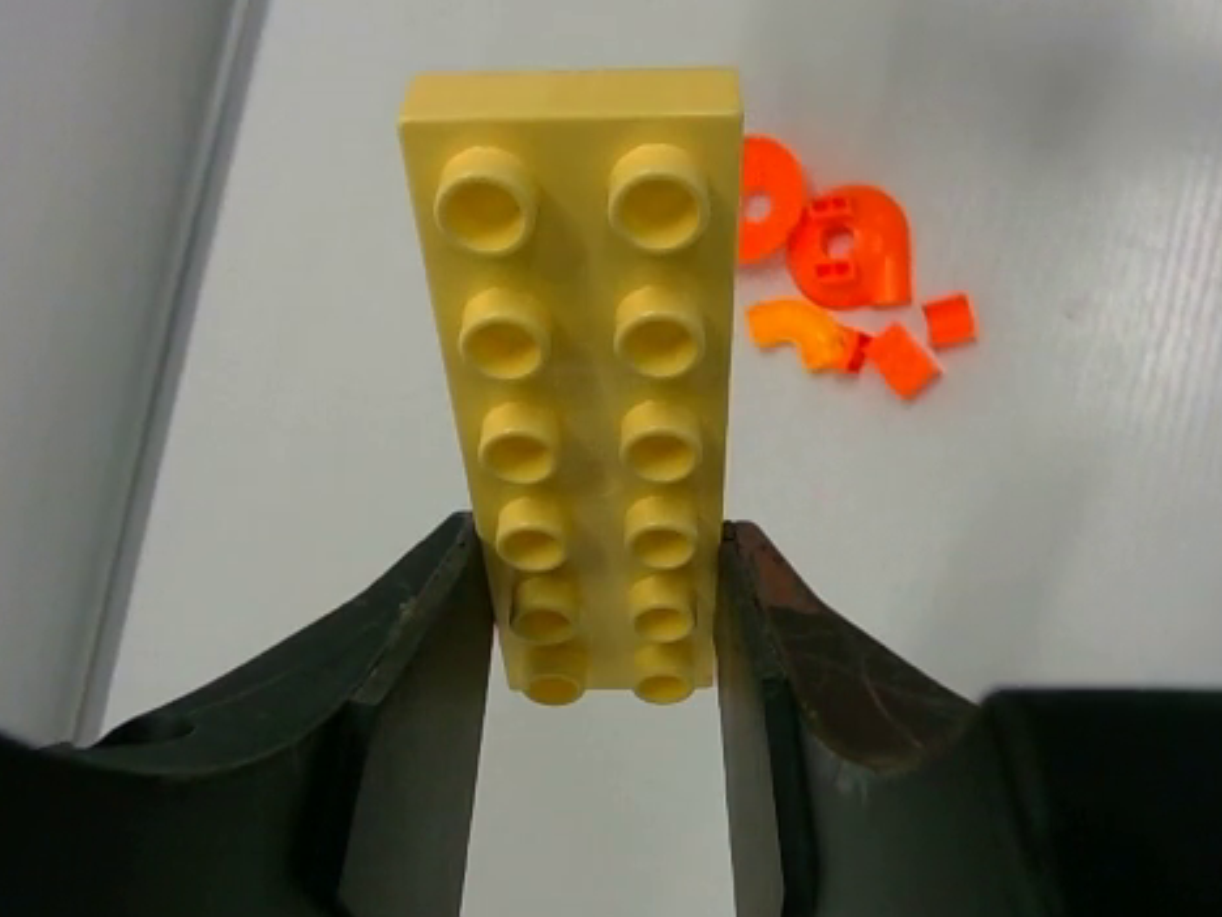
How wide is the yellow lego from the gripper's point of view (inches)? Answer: It's about 1.2 inches across.
